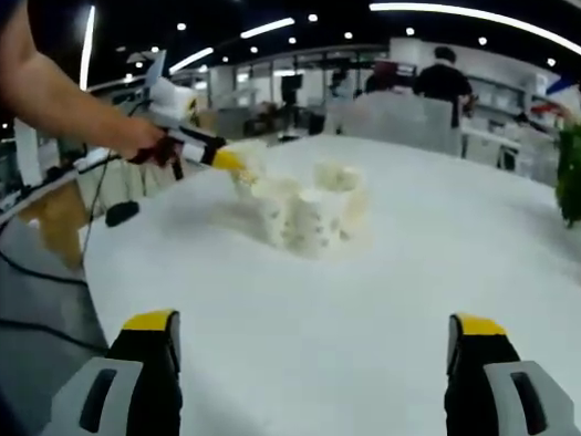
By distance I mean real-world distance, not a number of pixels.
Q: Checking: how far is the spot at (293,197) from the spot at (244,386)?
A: about 0.23 metres
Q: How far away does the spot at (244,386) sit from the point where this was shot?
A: about 0.17 metres
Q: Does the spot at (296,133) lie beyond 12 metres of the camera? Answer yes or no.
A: no
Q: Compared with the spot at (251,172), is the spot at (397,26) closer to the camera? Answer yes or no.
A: no
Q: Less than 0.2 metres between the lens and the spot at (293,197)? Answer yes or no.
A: no
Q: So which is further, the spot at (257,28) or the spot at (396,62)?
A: the spot at (257,28)
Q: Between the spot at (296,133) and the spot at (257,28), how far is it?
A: about 2.54 metres
